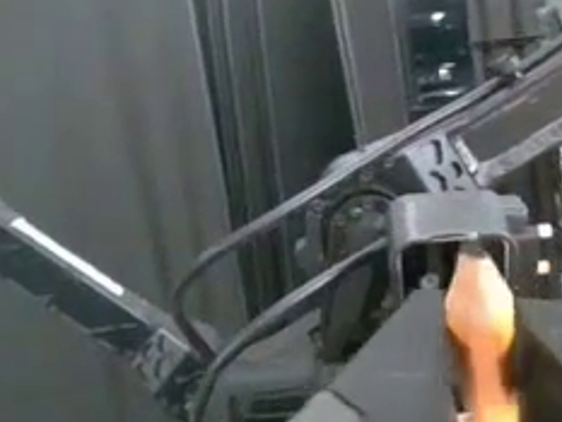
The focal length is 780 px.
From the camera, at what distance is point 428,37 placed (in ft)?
11.218

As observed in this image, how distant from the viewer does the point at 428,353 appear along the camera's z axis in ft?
0.272

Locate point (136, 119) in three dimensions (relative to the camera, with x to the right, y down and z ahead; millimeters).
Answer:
(-395, -262, 2308)

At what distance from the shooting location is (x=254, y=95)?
101.83 inches

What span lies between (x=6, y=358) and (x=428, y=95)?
6.913 feet

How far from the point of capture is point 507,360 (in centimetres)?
9.1

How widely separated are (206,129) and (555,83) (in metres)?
2.129

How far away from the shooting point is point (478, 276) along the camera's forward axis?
0.093 m

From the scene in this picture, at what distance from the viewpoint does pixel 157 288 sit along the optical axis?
7.742ft

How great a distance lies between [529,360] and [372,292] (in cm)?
23.1

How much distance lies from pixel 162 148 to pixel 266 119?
40.6 cm

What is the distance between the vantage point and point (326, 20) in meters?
2.713

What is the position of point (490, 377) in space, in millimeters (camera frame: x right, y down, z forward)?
(25, 20, 90)

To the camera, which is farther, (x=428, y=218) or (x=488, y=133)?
(x=488, y=133)

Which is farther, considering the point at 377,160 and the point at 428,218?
the point at 377,160

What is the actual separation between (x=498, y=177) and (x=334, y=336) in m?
0.102

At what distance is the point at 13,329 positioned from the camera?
2.199 metres

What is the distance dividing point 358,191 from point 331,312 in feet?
0.175

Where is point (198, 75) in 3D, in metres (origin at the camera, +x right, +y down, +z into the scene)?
(-0.234, -0.409, 2.419)

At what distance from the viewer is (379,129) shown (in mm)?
2702
